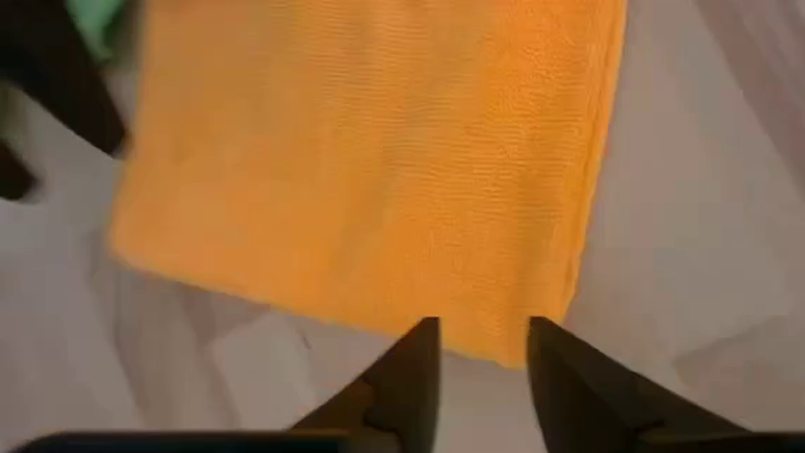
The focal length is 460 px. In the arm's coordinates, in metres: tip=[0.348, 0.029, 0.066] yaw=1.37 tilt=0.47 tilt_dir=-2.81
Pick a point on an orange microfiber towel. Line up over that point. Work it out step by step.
Orange microfiber towel: pixel (370, 132)
Spot straight below the gripper: (522, 309)
Gap right in the picture ~ -0.064 m
Gap up in the picture ~ 0.075 m
Picture right, in the arm's axes = (cos(yaw), sin(yaw)) = (cos(1.37), sin(1.37)) = (0.199, 0.980)
Picture up, in the arm's axes = (-sin(yaw), cos(yaw)) = (-0.980, 0.199)
Move = gap right * picture right + gap up * picture up = -0.064 * (0.199, 0.980) + 0.075 * (-0.980, 0.199) = (-0.086, -0.048) m
Goal = tip + move = (0.348, 0.029) + (-0.086, -0.048) = (0.262, -0.019) m
Distance to move = sqrt((-0.086)**2 + (-0.048)**2) = 0.098 m
Lined up before moving (within 0.02 m)? 0.098 >= 0.02, so no
